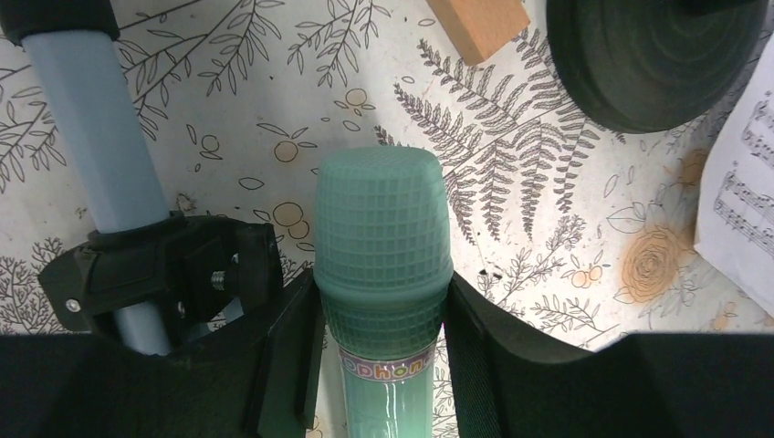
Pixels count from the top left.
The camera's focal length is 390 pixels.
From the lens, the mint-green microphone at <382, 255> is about 0.105 metres away.
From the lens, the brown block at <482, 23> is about 0.145 metres away.
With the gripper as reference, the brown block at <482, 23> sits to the right.
